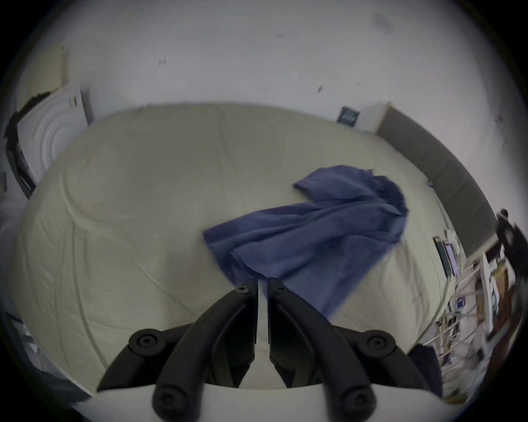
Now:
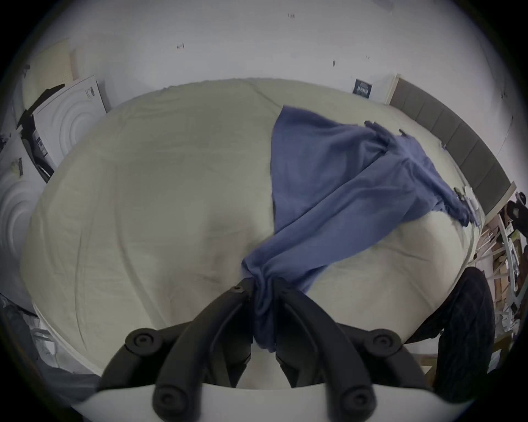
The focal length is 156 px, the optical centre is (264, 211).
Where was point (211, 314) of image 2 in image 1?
on the gripper
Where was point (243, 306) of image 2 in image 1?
on the gripper
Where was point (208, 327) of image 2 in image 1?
on the gripper
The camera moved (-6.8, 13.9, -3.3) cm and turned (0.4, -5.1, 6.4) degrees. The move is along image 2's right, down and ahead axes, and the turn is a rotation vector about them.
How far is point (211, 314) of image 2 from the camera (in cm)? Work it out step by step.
Match in image 1: it moves with the camera, so can't triangulate
Depth by eye ~ 6.0 cm
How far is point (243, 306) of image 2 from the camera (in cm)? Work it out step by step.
Match in image 1: it moves with the camera, so can't triangulate
Depth by eye ~ 7.2 cm
